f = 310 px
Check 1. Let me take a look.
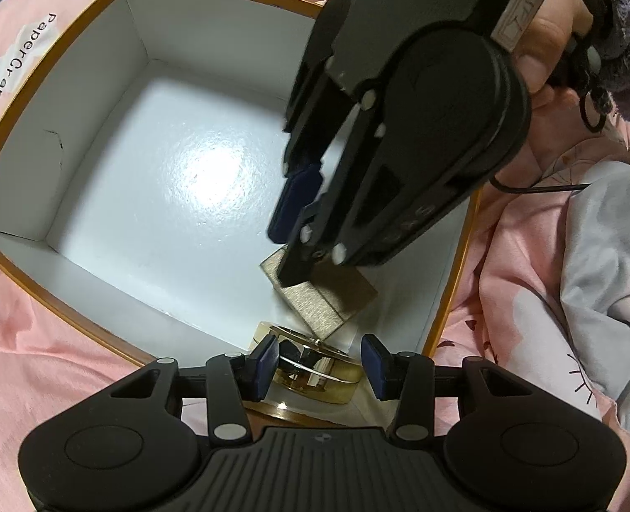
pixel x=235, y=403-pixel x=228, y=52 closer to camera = Pixel x=235, y=403
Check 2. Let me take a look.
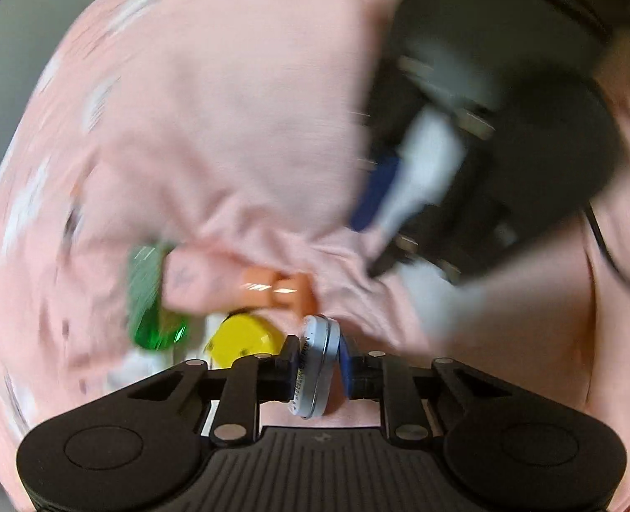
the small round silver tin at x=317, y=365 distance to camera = 13.7 centimetres
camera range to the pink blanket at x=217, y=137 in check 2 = 18.0 centimetres
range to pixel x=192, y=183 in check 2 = 20.6 centimetres
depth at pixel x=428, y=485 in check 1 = 4.1 centimetres
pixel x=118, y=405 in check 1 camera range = 6.0 centimetres
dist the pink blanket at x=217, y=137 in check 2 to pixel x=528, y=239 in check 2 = 17.5 centimetres
